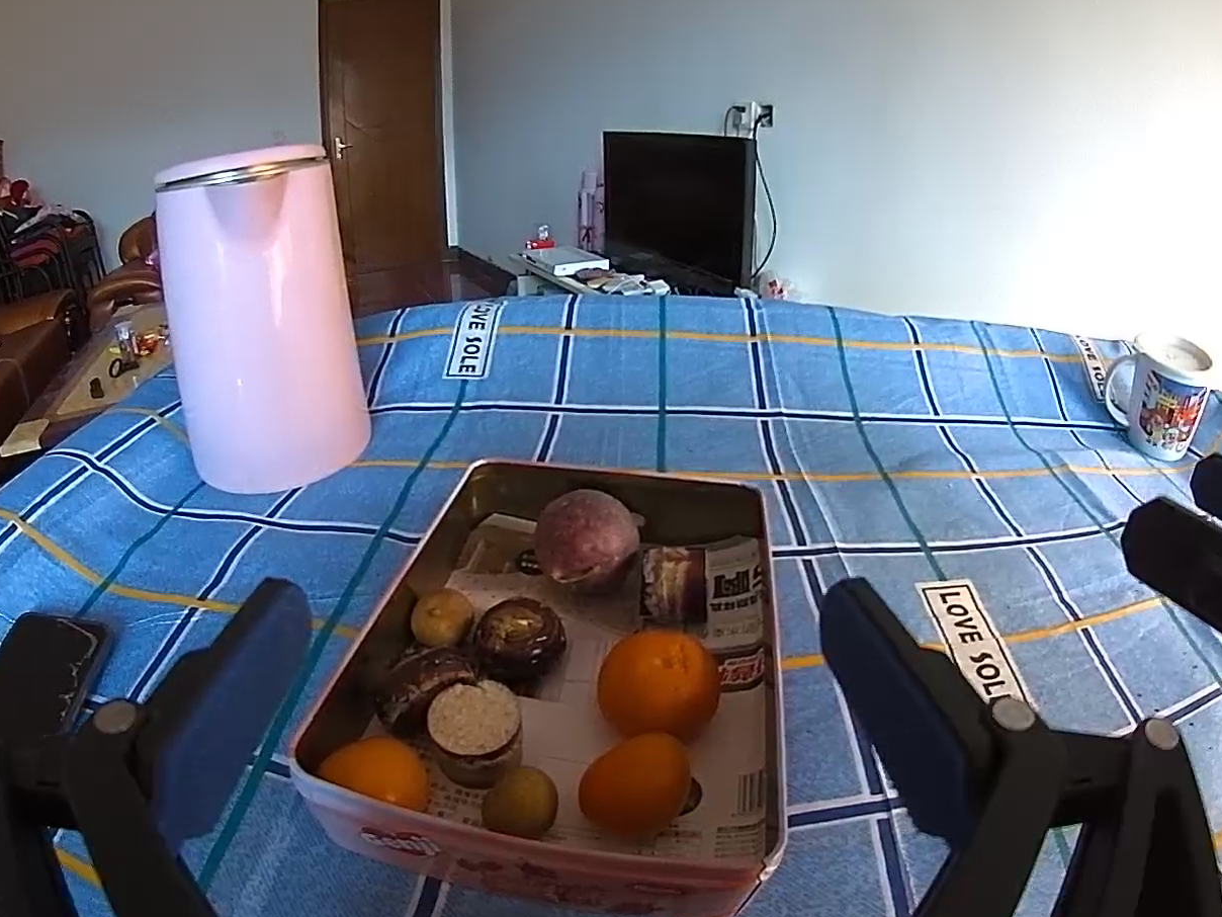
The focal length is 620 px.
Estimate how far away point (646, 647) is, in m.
0.213
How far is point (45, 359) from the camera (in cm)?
210.7
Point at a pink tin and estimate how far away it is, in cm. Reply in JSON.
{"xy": [520, 859], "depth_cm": 13.6}
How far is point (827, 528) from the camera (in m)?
0.326
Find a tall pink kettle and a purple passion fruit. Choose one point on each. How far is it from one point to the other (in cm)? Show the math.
Tall pink kettle: pixel (257, 323), depth ≈ 33.8 cm
Purple passion fruit: pixel (586, 532), depth ≈ 26.8 cm
Gap in the image plane ≈ 22.0 cm
Depth gap = 33.8 − 26.8 = 7.0 cm
Distance = √(gap in the image plane² + depth gap²) = √(22.0² + 7.0²) = 23.1 cm
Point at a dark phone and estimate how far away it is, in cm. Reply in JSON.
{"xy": [60, 667], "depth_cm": 20.2}
